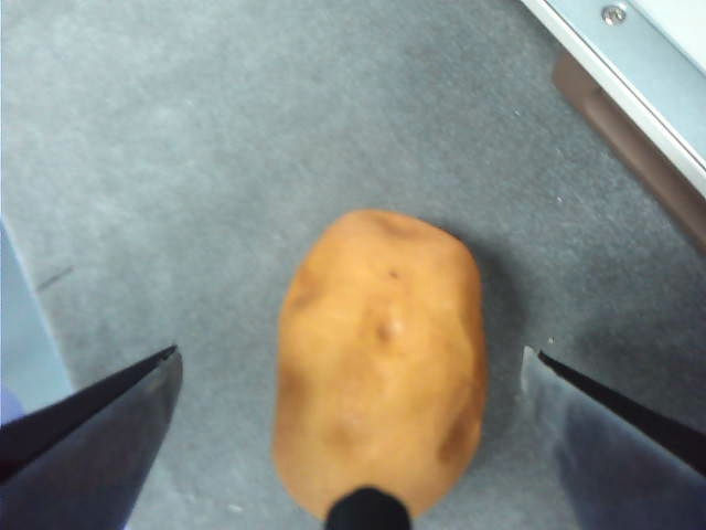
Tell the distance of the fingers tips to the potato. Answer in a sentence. The gap is 0.010 m.
